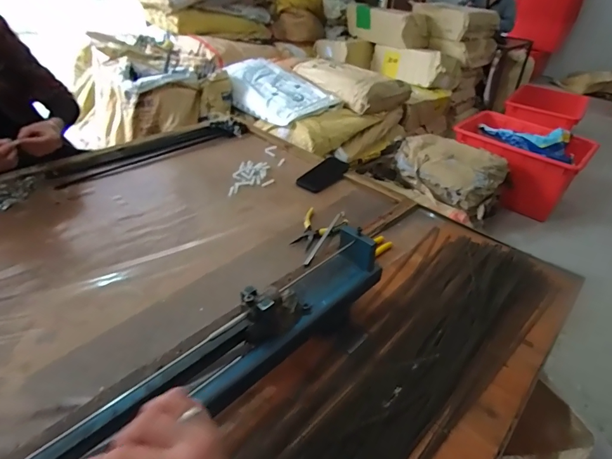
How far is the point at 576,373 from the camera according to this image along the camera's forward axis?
1309mm

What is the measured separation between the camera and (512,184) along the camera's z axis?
2.02 metres

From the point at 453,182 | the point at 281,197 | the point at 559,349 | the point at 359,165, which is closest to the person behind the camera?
the point at 281,197

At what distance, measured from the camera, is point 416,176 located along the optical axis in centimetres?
194.2

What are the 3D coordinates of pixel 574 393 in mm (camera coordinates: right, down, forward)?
(952, 582, 1259)

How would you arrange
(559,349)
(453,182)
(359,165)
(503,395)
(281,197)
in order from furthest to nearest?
(359,165) > (453,182) > (559,349) > (281,197) > (503,395)

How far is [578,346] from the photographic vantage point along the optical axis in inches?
55.71

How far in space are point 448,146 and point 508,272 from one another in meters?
1.39

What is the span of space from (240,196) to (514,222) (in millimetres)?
1635

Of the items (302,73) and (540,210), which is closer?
(540,210)

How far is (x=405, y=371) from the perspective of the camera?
1.866ft

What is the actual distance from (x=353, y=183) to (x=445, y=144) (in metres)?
1.15

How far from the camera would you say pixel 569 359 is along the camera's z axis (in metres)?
1.36

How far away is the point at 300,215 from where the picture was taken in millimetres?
929

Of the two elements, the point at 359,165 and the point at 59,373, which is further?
the point at 359,165

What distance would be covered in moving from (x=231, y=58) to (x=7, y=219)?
1.70 m

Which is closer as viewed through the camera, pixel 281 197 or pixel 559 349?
pixel 281 197

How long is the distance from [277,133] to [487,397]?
1596 millimetres

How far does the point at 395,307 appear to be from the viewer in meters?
0.69

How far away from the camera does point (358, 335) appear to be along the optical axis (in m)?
0.64

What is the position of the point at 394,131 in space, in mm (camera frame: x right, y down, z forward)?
(532, -584, 2202)

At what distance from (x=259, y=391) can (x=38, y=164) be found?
2.808ft

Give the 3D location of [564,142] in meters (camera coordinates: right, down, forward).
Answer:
(1.455, -0.489, 2.003)
